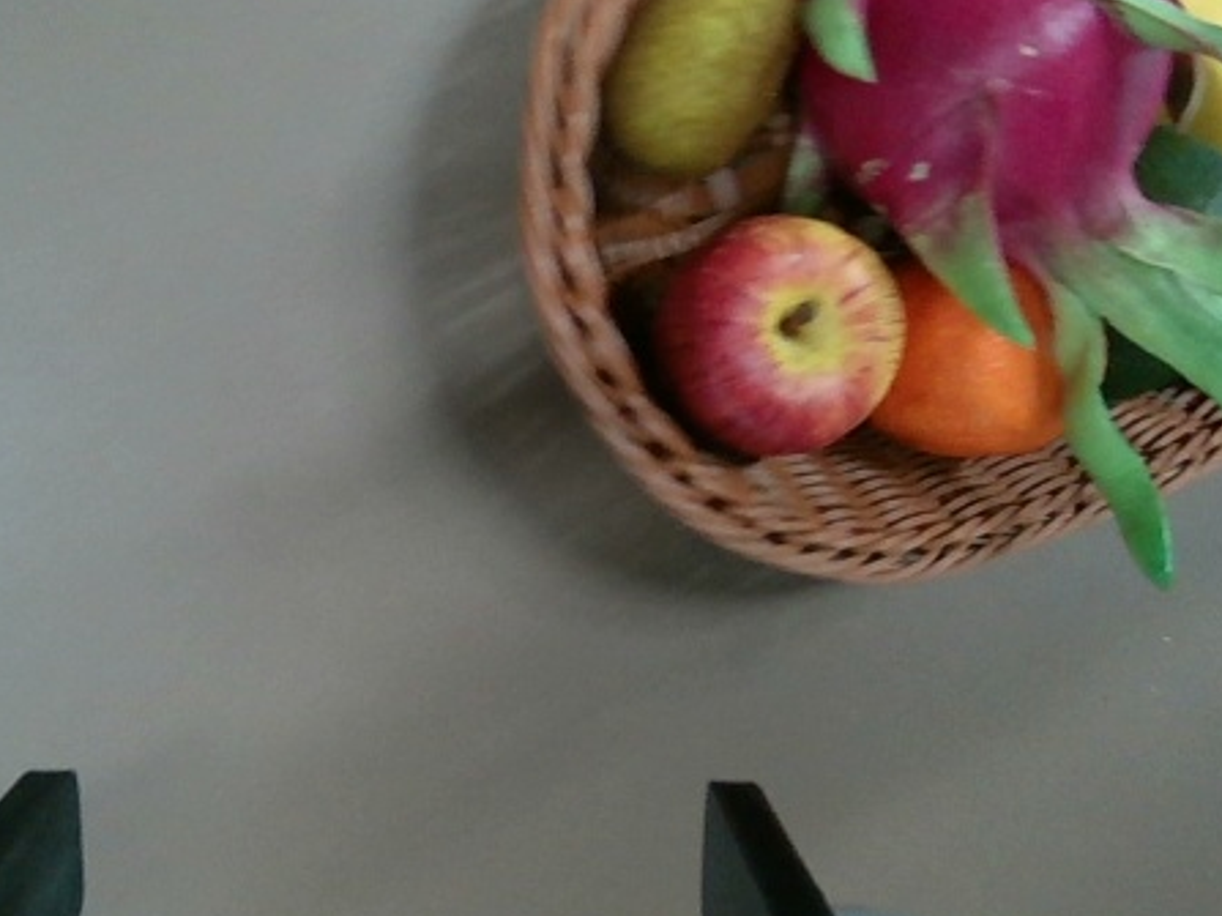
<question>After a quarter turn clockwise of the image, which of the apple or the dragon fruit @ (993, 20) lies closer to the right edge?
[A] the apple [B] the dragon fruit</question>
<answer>B</answer>
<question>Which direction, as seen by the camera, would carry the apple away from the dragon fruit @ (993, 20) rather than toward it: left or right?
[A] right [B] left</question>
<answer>B</answer>
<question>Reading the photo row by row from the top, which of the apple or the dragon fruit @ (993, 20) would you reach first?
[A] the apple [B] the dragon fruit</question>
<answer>B</answer>
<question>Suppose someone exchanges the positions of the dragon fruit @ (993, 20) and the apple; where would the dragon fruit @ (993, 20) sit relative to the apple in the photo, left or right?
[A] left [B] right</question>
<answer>A</answer>
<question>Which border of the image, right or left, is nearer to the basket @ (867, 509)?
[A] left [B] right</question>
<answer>B</answer>
